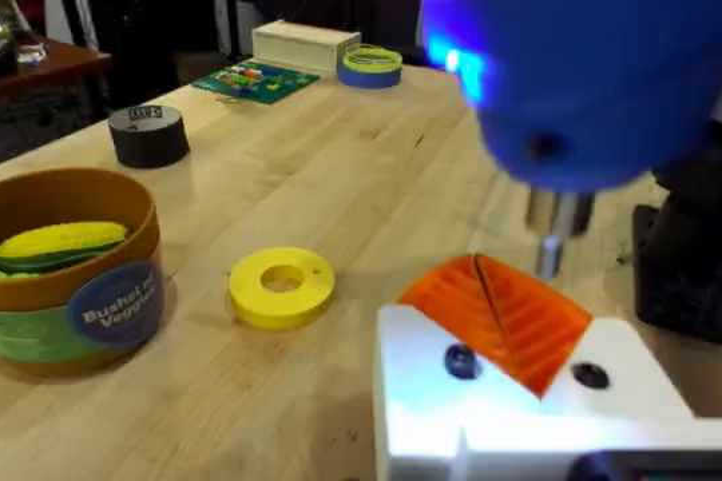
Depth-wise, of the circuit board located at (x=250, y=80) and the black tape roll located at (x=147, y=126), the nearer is the black tape roll.
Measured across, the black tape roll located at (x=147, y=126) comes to 3.3 inches.
